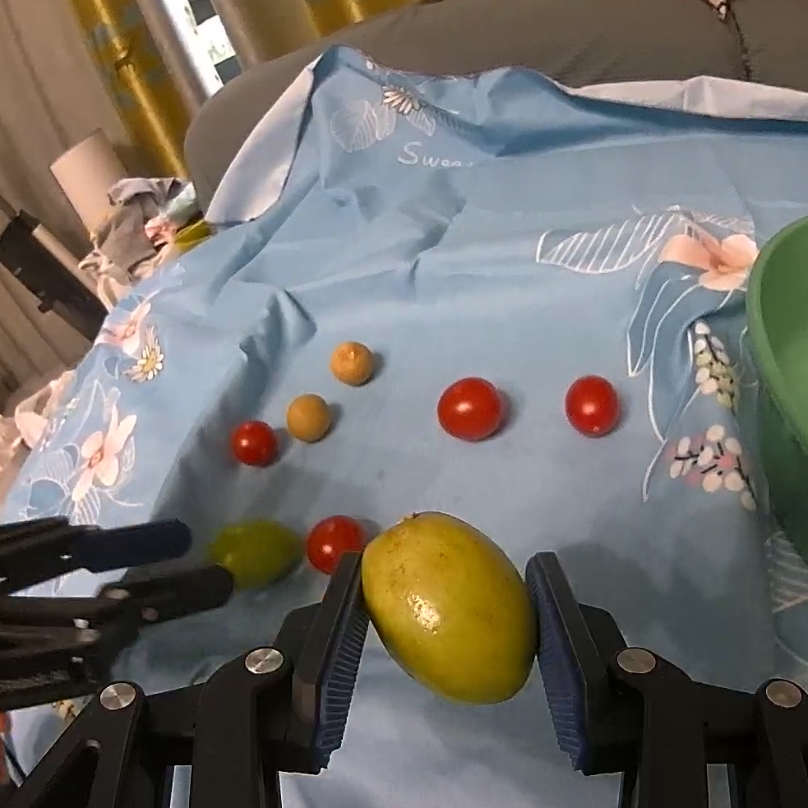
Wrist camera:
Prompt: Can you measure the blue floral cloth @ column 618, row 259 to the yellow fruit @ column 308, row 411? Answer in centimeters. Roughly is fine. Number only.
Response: 21

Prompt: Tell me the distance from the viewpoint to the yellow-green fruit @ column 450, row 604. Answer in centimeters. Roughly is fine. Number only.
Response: 10

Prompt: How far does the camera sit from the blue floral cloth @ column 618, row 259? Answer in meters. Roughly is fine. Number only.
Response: 0.29

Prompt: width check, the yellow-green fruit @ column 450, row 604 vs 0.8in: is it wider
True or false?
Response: true

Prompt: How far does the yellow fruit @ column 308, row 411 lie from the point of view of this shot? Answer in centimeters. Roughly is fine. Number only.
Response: 28

